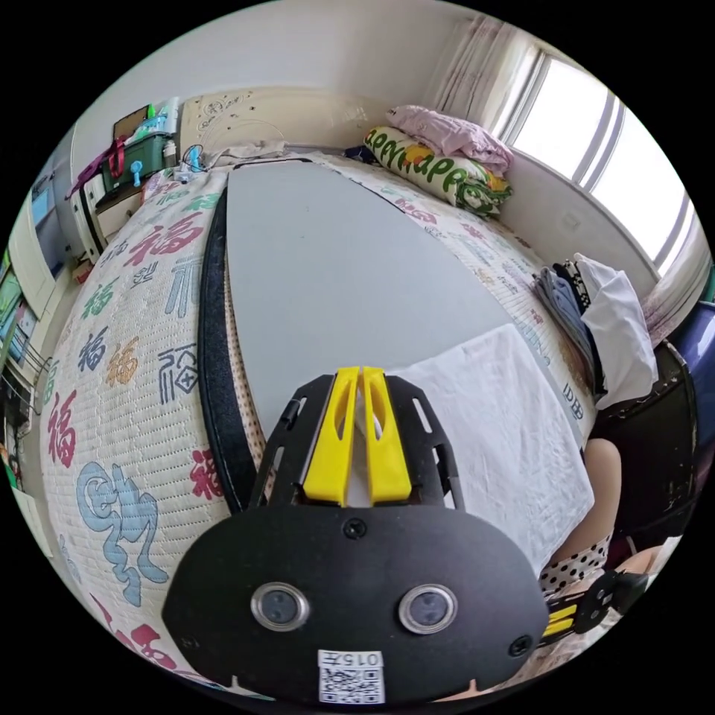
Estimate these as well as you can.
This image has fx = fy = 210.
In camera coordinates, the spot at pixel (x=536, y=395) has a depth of 37 centimeters.
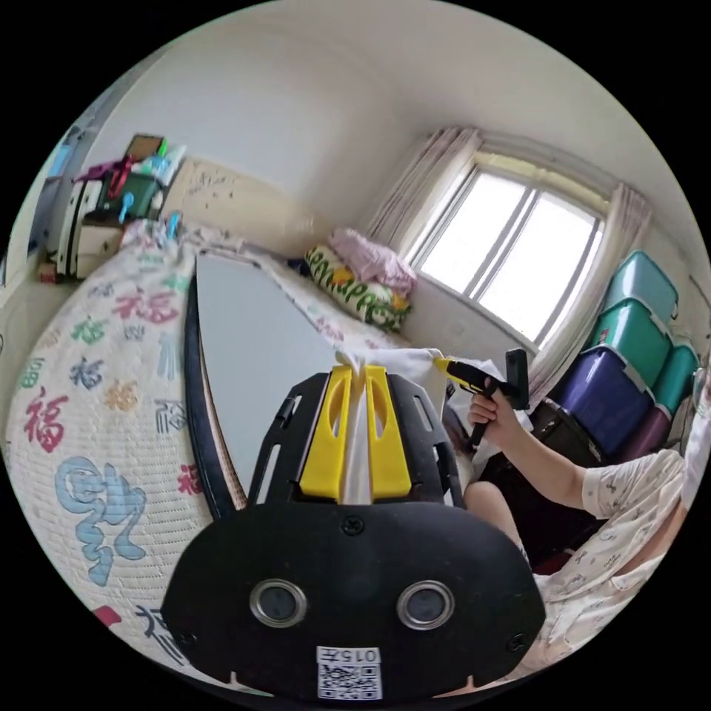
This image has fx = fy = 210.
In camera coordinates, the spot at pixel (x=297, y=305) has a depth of 141 centimeters.
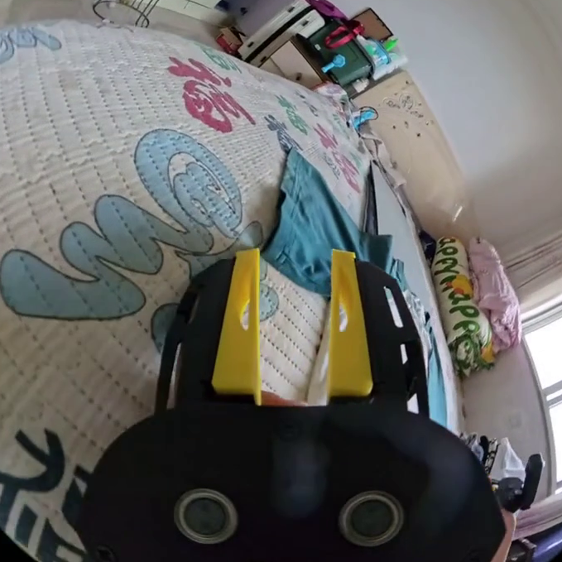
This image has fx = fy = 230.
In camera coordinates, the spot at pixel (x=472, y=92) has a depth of 156 centimeters.
